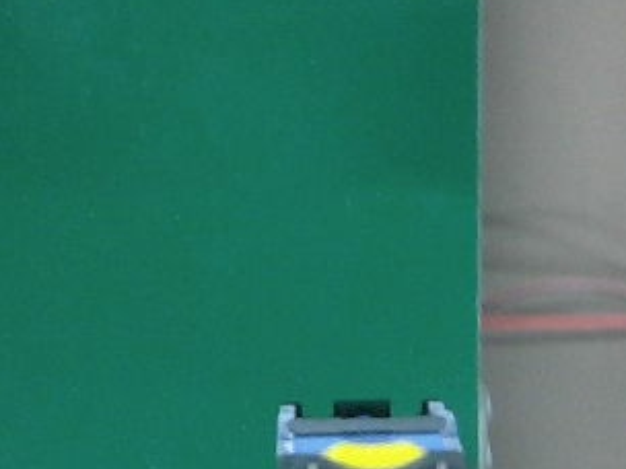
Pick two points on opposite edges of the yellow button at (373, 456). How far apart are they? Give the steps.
True size ≈ 1.5 cm
Edge pixels: (328, 458), (425, 455)
Size in the image = sqrt((425 - 328)^2 + (458 - 455)^2) = 97 px
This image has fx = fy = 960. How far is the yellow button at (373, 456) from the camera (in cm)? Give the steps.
Distance = focal length * true size / size in the image = 960 * 1.5 / 97 = 14.8 cm
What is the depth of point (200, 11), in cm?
22.2
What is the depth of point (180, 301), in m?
0.235
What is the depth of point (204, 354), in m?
0.238
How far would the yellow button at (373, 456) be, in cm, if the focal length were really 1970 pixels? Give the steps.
Distance = focal length * true size / size in the image = 1970 * 1.5 / 97 = 30.5 cm
